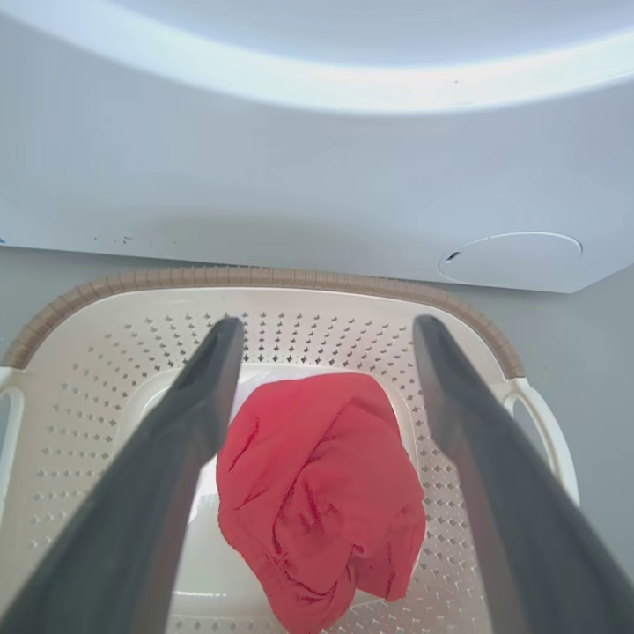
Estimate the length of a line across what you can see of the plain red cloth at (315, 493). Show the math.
True size ~ 16.2 cm
Edge pixels: (274, 382), (353, 594)
Size in the image = sqrt((353 - 274)**2 + (594 - 382)**2) = 226 px
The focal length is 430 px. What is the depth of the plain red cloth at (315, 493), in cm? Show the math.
Depth = focal length * true size / size in the image = 430 * 16.2 / 226 = 30.8 cm
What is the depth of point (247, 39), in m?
0.196
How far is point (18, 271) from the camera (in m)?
0.381
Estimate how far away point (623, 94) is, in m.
0.195
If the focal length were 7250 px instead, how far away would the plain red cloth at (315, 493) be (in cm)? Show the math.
Depth = focal length * true size / size in the image = 7250 * 16.2 / 226 = 519.7 cm
